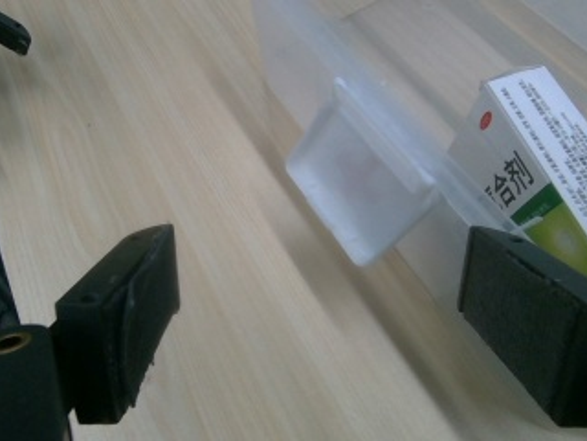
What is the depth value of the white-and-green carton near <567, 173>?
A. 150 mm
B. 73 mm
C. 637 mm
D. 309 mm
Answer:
A
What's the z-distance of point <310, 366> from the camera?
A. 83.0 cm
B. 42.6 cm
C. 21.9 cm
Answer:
C
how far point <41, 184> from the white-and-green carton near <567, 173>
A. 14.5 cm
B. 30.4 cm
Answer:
B
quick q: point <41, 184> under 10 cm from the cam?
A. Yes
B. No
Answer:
B
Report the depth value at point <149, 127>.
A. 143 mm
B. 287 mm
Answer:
B
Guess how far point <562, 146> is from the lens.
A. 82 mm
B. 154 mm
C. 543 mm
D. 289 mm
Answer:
B
